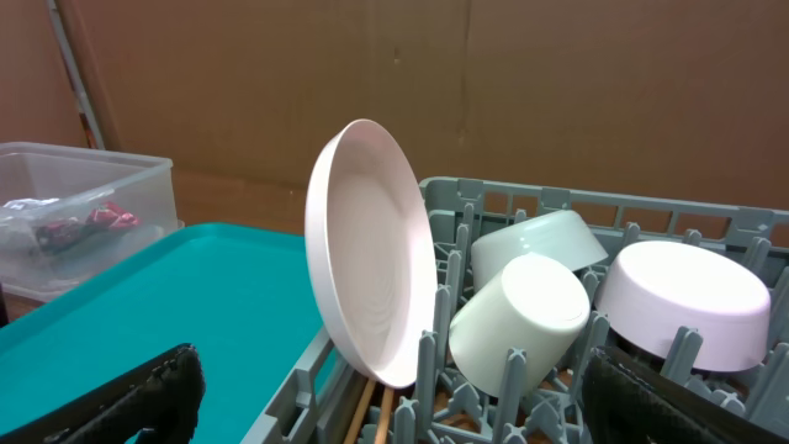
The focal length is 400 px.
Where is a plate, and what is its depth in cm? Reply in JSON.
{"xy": [371, 258], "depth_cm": 30.2}
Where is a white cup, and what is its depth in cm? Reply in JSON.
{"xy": [527, 312], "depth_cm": 22.9}
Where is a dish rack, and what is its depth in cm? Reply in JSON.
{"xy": [305, 417], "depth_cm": 20.4}
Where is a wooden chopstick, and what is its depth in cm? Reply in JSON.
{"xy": [363, 406], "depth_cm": 26.8}
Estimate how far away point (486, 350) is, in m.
0.257
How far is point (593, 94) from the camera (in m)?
0.505
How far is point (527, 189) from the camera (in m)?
0.451
